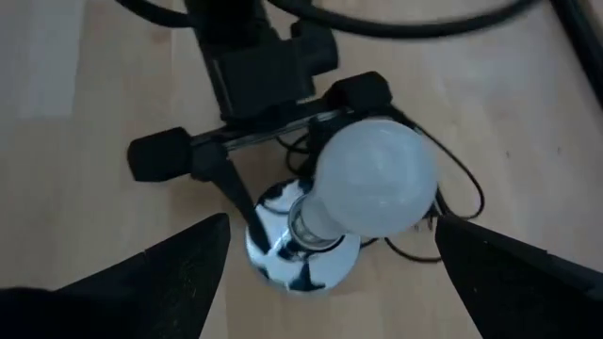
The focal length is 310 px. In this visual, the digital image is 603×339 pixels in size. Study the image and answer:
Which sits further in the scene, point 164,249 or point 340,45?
point 340,45

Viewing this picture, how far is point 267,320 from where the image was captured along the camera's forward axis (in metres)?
0.250

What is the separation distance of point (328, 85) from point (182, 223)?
0.203m

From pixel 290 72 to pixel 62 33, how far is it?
275mm

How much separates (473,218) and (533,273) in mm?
272

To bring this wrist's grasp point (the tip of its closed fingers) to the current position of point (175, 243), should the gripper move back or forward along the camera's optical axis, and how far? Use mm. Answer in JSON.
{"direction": "back", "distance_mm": 30}

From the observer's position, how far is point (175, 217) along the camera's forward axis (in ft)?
0.863

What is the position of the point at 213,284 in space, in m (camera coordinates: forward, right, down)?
(0.092, -0.027, 0.034)

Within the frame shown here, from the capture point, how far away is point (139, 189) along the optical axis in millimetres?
265

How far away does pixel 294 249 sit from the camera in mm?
241

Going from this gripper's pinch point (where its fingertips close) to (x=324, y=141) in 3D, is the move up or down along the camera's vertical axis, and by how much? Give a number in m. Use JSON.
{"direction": "up", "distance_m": 0.039}

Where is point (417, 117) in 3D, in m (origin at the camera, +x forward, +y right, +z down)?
(0.337, 0.128, -0.059)

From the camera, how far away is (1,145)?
259 mm

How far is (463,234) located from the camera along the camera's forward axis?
9.0 centimetres

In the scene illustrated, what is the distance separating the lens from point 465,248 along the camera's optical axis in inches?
3.48

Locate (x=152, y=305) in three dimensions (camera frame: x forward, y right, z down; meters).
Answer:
(0.062, -0.031, 0.028)

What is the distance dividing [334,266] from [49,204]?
240 mm

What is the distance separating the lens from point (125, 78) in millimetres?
298

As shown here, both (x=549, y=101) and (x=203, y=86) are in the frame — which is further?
(x=549, y=101)

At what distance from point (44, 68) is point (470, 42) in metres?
0.478

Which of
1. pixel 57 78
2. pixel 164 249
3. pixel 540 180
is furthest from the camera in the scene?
pixel 540 180

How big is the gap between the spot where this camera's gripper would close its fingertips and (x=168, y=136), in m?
0.135

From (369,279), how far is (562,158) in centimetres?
27.5

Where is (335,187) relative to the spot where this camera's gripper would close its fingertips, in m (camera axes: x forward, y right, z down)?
(0.003, 0.002, -0.012)

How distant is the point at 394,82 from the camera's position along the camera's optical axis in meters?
0.348

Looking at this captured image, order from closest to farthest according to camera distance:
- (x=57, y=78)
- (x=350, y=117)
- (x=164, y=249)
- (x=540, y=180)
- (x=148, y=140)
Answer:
(x=164, y=249) → (x=148, y=140) → (x=350, y=117) → (x=57, y=78) → (x=540, y=180)

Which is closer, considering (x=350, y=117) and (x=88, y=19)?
(x=350, y=117)
